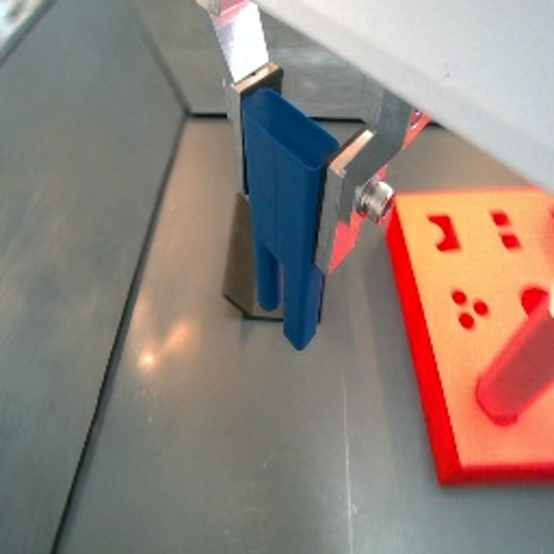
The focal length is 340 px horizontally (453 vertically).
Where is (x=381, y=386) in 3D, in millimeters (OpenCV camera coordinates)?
(113, 82, 343)

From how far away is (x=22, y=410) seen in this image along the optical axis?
294 millimetres

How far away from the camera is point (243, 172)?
0.145m

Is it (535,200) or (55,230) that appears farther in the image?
(535,200)

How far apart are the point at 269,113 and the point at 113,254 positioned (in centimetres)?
33.2

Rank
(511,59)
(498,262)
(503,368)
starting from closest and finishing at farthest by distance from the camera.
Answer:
(511,59) → (503,368) → (498,262)

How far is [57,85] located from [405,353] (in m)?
0.476

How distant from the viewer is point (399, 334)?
1.213 ft

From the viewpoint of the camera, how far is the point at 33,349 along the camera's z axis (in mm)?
313

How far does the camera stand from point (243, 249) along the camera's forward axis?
400mm

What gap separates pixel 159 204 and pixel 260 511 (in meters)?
0.330

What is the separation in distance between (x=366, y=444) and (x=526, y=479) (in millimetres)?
134

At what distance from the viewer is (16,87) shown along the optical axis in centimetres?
37.9

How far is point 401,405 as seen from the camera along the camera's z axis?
334mm

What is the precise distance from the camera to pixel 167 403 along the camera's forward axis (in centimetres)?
34.4

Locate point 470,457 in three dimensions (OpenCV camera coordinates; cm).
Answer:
(15.7, 10.5, 26.3)

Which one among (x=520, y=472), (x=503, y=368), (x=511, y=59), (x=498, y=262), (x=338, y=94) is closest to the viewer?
(x=511, y=59)

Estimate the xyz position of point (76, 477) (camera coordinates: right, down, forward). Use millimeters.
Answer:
(-181, 139, 314)

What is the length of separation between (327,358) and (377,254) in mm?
128

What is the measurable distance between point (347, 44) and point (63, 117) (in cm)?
43.9

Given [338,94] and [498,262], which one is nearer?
[498,262]

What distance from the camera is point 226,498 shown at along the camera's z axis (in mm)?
302

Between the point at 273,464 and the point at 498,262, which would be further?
the point at 498,262
